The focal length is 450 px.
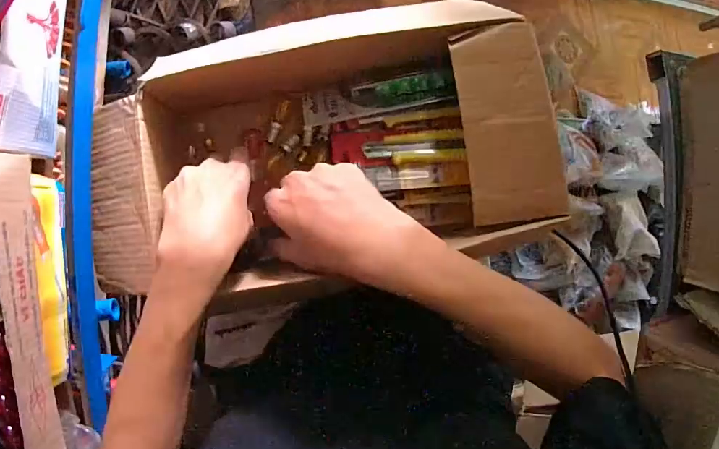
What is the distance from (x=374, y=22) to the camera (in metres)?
0.374

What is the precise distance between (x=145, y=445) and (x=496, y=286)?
290 millimetres

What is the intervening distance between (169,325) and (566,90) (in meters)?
1.141

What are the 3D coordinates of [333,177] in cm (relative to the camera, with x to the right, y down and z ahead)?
(-2.0, -3.6, 34.6)

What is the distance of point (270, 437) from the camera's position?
1.401 feet

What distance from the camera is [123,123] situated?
1.111 ft

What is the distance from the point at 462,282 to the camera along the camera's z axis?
0.314 meters

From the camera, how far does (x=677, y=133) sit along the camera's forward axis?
0.362m

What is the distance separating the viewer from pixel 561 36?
1.061 metres

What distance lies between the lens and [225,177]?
13.82 inches

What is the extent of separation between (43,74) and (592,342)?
509mm

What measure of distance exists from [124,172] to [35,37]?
14.4 centimetres

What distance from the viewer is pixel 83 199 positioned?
12.81 inches

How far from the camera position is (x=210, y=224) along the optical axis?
1.033 feet

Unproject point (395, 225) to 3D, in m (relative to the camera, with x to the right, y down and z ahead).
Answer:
(0.026, 0.001, 0.322)

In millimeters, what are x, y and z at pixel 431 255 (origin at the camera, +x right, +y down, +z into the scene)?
(52, 23, 316)
